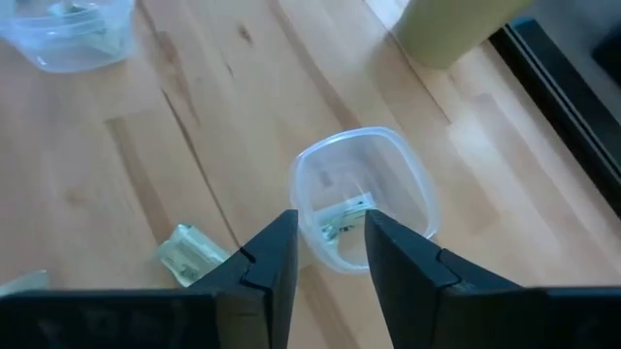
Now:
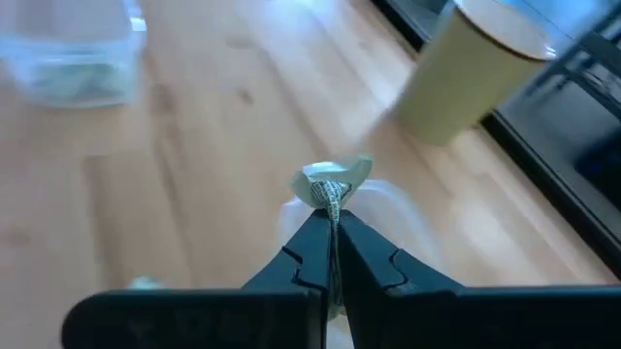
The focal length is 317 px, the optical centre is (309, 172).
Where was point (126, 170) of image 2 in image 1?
[146, 128]
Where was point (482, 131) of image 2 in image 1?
[488, 45]
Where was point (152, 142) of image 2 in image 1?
[163, 96]
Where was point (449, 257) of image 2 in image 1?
[443, 181]
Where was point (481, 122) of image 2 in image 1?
[489, 38]
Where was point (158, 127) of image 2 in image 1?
[165, 80]
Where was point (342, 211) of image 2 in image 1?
on the gripper
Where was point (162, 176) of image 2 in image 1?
[179, 131]
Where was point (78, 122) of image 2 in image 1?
[90, 84]
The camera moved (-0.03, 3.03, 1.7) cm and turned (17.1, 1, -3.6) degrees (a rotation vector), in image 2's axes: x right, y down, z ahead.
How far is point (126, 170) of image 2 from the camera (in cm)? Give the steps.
Match in image 1: (146, 128)
Lens distortion: small
Corrected for the turn = (146, 128) rotated by (-17.1, -1, 3.6) degrees = (139, 213)
Disparity in y = 213 - 170 = 43 px
Pixels from centre = 213 - 172 = 41 px
Depth = (focal length * move down - pixels from centre * move ahead) / disparity = (317 * 3.03 - 41 * 1.7) / 43 = (960.51 - 69.7) / 43 = 890.81 / 43 = 20.7 cm
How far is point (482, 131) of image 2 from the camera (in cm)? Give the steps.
Match in image 1: (488, 45)
Lens distortion: small
Corrected for the turn = (488, 45) rotated by (-17.1, -1, 3.6) degrees = (474, 157)
Disparity in y = 157 - 131 = 26 px
Pixels from centre = 157 - 172 = -15 px
Depth = (focal length * move down - pixels from centre * move ahead) / disparity = (317 * 3.03 - (-15) * 1.7) / 26 = (960.51 - (-25.5)) / 26 = 986.01 / 26 = 37.9 cm
